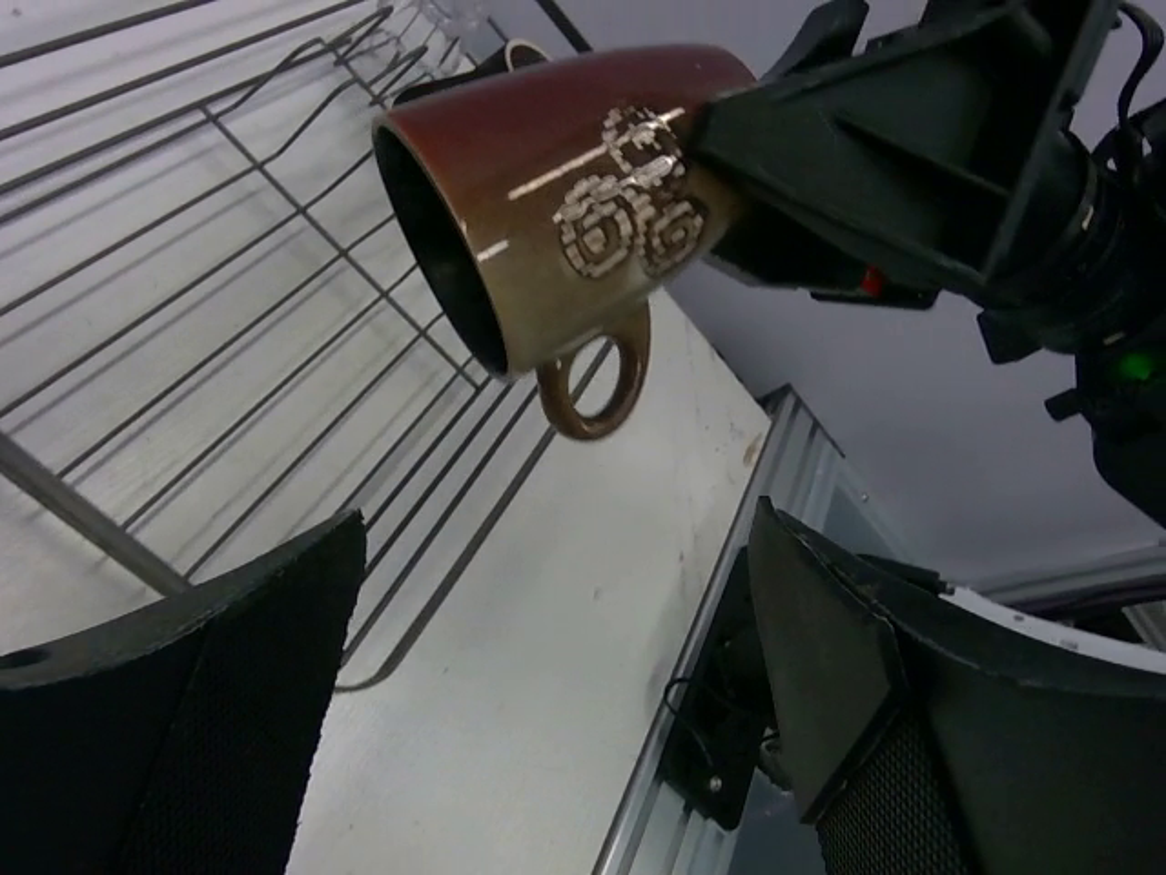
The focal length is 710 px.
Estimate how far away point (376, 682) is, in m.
0.346
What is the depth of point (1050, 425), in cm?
61.4
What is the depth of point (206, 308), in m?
0.349
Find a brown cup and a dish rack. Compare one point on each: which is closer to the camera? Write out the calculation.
Brown cup: pixel (549, 195), depth ~ 14.6 cm
Dish rack: pixel (237, 365), depth ~ 35.1 cm
Compare the depths: 14.6 < 35.1
Closer: brown cup
